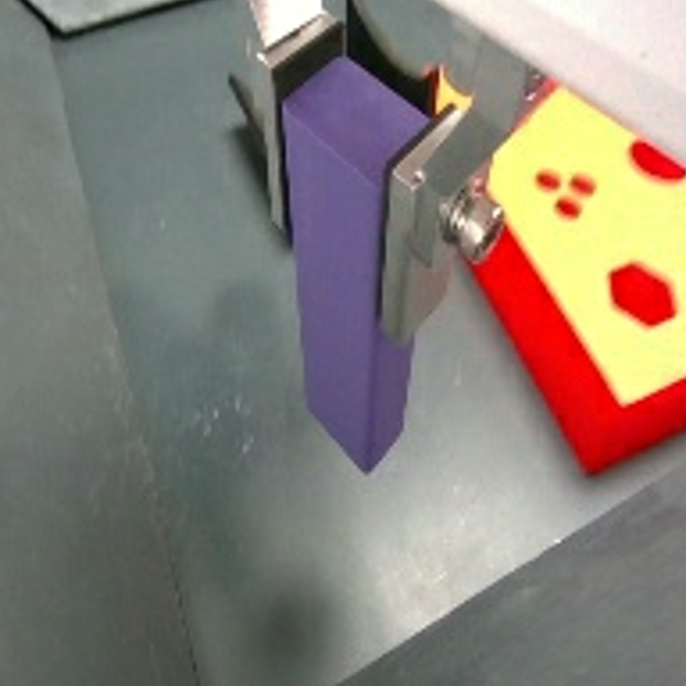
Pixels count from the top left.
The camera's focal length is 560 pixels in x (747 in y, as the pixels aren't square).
So how far away from us is point (112, 180) in this picture?
A: 8.1 in
B: 33.3 in
C: 16.4 in
=> C
Give me the range from the camera to point (69, 198).
A: 9.6 in
B: 22.8 in
C: 14.8 in
=> C
How far does point (241, 476) lie from the point of view of this shot?
A: 6.0 in
B: 11.6 in
C: 3.1 in
=> B
Estimate the real-world distance between point (241, 476) and point (455, 605).
A: 2.1 in
B: 4.7 in
C: 3.1 in
=> B
What's the camera-distance offset of point (230, 151) beyond point (455, 605)?
A: 6.7 in
B: 1.9 in
C: 3.6 in
D: 12.5 in
=> A
depth of point (444, 569)
A: 10.7 in
B: 5.7 in
=> A
